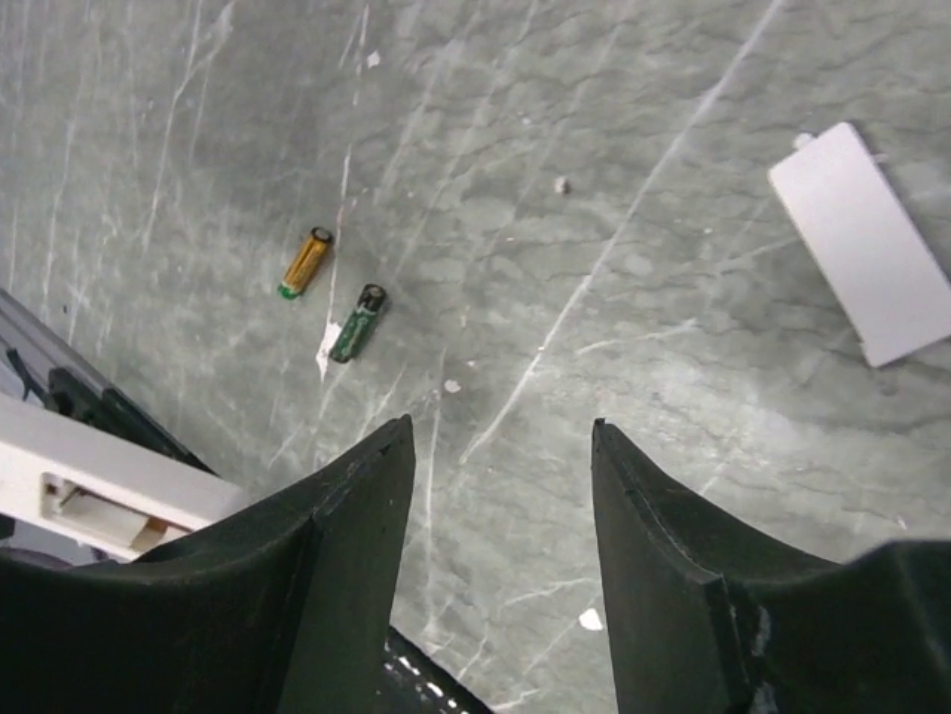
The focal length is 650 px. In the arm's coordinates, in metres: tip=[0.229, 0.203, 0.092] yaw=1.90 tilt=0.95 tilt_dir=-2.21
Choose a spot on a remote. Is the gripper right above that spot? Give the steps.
Remote: at (31, 454)
Spot straight below the gripper: (661, 384)
Gap right in the picture ≈ -0.146 m
Gap up in the picture ≈ -0.020 m
Picture right, in the arm's axes = (cos(yaw), sin(yaw)) = (cos(1.90), sin(1.90)) = (-0.323, 0.946)
Picture up, in the arm's axes = (-sin(yaw), cos(yaw)) = (-0.946, -0.323)
Move = gap right * picture right + gap up * picture up = -0.146 * (-0.323, 0.946) + (-0.020) * (-0.946, -0.323) = (0.066, -0.132) m
Goal = tip + move = (0.229, 0.203) + (0.066, -0.132) = (0.295, 0.071) m
Distance to move = sqrt(0.066^2 + (-0.132)^2) = 0.148 m
Lined up (within 0.02 m)? 0.148 >= 0.02, so no
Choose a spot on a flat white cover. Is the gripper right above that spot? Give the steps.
Flat white cover: at (870, 243)
Spot straight below the gripper: (661, 384)
Gap right in the picture ≈ 0.059 m
Gap up in the picture ≈ 0.044 m
Picture right, in the arm's axes = (cos(yaw), sin(yaw)) = (cos(1.90), sin(1.90)) = (-0.323, 0.946)
Picture up, in the arm's axes = (-sin(yaw), cos(yaw)) = (-0.946, -0.323)
Move = gap right * picture right + gap up * picture up = 0.059 * (-0.323, 0.946) + 0.044 * (-0.946, -0.323) = (-0.061, 0.042) m
Goal = tip + move = (0.229, 0.203) + (-0.061, 0.042) = (0.168, 0.245) m
Distance to move = sqrt((-0.061)^2 + 0.042^2) = 0.074 m
Lined up (within 0.02 m)? 0.074 >= 0.02, so no
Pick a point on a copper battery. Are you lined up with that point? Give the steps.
Copper battery: at (305, 262)
Spot straight below the gripper: (661, 384)
Gap right in the picture ≈ -0.178 m
Gap up in the picture ≈ 0.041 m
Picture right, in the arm's axes = (cos(yaw), sin(yaw)) = (cos(1.90), sin(1.90)) = (-0.323, 0.946)
Picture up, in the arm's axes = (-sin(yaw), cos(yaw)) = (-0.946, -0.323)
Move = gap right * picture right + gap up * picture up = -0.178 * (-0.323, 0.946) + 0.041 * (-0.946, -0.323) = (0.019, -0.182) m
Goal = tip + move = (0.229, 0.203) + (0.019, -0.182) = (0.248, 0.021) m
Distance to move = sqrt(0.019^2 + (-0.182)^2) = 0.183 m
Lined up (within 0.02 m)? 0.183 >= 0.02, so no
